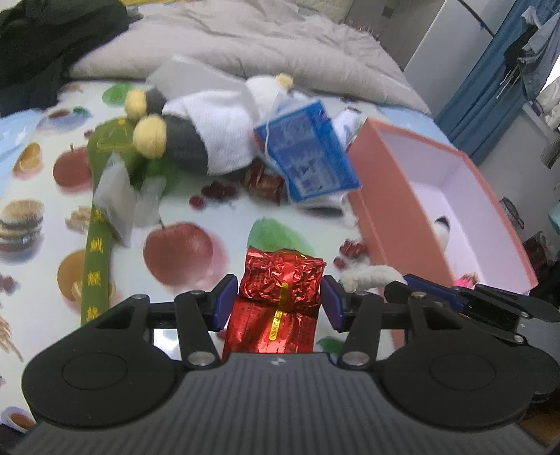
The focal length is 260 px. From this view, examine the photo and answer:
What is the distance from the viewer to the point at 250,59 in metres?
0.519

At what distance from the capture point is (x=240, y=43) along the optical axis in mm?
554

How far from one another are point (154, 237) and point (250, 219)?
13.0cm

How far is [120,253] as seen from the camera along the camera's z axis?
268 mm

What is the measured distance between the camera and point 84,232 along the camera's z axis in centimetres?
26.3

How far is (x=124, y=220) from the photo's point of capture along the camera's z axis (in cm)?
26.4

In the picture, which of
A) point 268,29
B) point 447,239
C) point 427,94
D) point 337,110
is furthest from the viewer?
point 427,94

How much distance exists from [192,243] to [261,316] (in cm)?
19.4

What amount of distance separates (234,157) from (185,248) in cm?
12.9

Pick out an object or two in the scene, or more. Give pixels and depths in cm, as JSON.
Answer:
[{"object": "orange box", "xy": [395, 217], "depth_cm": 33.1}, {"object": "dark red packet", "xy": [264, 182], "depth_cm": 36.1}, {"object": "fruit-print sheet", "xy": [196, 217], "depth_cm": 33.2}, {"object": "beige quilt", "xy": [262, 45], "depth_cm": 56.4}, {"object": "red foil packet", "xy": [276, 301], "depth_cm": 14.5}, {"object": "blue packet", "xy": [308, 154], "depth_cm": 33.4}]

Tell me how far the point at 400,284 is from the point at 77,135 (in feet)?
1.673

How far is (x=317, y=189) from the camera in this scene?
380mm

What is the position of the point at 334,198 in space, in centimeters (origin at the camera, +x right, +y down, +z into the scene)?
(8.7, -3.3, 41.1)

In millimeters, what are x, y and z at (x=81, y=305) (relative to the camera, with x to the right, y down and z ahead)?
(-199, 86, 196)

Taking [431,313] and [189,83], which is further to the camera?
[189,83]

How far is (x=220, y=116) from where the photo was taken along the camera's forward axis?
0.990 ft

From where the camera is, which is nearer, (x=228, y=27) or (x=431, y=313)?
(x=431, y=313)

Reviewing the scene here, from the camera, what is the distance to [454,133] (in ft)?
6.456
